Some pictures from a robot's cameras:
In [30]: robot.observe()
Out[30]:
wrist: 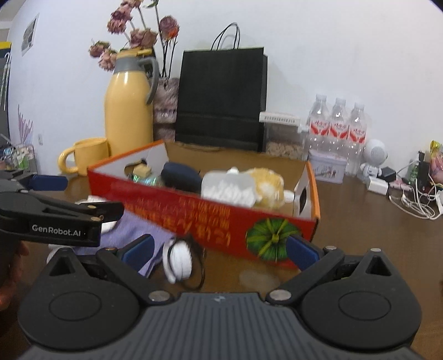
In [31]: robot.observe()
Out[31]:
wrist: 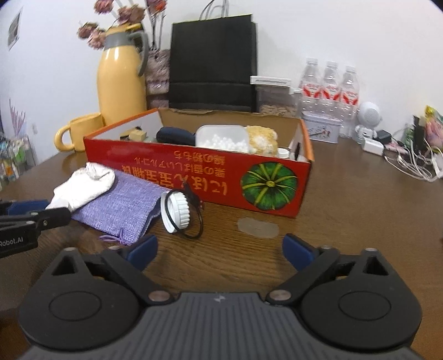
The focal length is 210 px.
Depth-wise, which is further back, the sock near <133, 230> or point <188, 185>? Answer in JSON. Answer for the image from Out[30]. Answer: {"estimate": "point <188, 185>"}
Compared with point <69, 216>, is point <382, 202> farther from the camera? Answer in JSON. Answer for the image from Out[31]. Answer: {"estimate": true}
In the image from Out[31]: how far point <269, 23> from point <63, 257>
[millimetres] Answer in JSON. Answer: {"estimate_mm": 709}
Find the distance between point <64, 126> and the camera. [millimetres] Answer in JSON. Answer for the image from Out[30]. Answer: {"estimate_mm": 963}
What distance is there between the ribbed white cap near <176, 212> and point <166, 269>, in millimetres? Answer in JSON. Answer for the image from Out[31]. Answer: {"estimate_mm": 54}
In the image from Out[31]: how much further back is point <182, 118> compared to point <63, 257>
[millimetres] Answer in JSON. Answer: {"estimate_mm": 386}
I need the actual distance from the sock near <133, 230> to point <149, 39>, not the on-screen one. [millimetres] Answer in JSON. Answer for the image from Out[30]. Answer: {"estimate_mm": 531}
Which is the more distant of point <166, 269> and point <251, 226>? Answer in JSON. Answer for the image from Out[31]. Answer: {"estimate": "point <251, 226>"}
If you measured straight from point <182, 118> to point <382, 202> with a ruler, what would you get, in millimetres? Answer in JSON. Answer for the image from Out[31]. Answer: {"estimate_mm": 435}
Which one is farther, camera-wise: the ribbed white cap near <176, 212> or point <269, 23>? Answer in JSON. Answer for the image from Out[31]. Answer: {"estimate": "point <269, 23>"}
